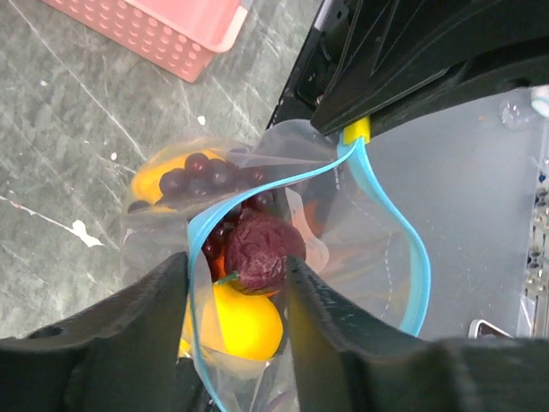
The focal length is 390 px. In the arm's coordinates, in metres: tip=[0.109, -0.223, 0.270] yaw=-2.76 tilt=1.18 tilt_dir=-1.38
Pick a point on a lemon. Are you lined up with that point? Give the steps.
Lemon: pixel (241, 328)
Going straight down, the gripper lands at: (137, 294)
Offset right in the picture ≈ 0.052 m
Offset up in the picture ≈ -0.028 m
Picture right, in the arm's axes = (cos(yaw), sin(yaw)) = (cos(-2.76), sin(-2.76)) = (-0.928, -0.372)
Picture up, in the arm's axes = (-sin(yaw), cos(yaw)) = (0.372, -0.928)
Move = offset right × picture right + offset up × picture up = 0.052 × (-0.928, -0.372) + (-0.028) × (0.372, -0.928) = (-0.059, 0.007) m
Goal = tip + move = (0.109, -0.223) + (-0.059, 0.007) = (0.050, -0.216) m
Length of the move = √((-0.059)² + 0.007²) = 0.059 m
Lined up (within 0.02 m)? 0.059 ≥ 0.02, so no
